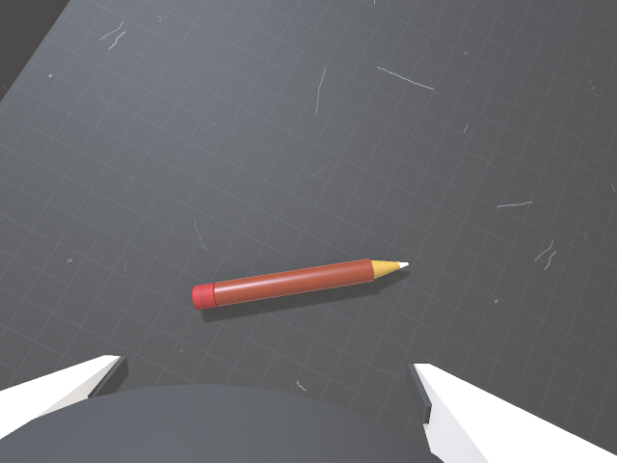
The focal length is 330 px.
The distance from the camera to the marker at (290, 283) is 21 centimetres.
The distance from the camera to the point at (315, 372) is 21 centimetres.
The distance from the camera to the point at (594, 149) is 25 centimetres.
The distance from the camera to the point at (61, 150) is 22 centimetres.
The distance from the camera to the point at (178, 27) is 24 centimetres.
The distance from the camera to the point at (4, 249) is 21 centimetres.
